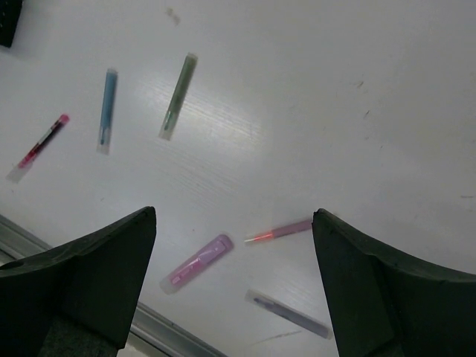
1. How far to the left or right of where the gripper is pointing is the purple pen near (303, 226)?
right 7.9 centimetres
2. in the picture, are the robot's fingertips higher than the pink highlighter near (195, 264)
yes
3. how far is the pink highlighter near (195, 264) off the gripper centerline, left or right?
left 6.1 centimetres
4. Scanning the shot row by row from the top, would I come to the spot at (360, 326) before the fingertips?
no
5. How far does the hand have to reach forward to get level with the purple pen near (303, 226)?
~10.8 centimetres
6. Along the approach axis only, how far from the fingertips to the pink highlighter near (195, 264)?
~8.3 centimetres
